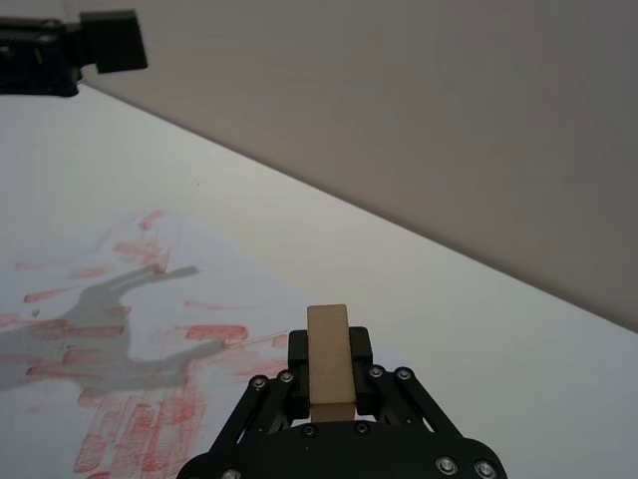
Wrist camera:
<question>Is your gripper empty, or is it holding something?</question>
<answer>Holding something</answer>
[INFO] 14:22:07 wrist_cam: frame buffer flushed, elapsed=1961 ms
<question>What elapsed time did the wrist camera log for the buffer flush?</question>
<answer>1961 ms</answer>
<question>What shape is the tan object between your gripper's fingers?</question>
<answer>It is a narrow rectangular block.</answer>
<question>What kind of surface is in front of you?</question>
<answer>A white tabletop</answer>
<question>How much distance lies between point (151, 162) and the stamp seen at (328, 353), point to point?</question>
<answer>415 mm</answer>
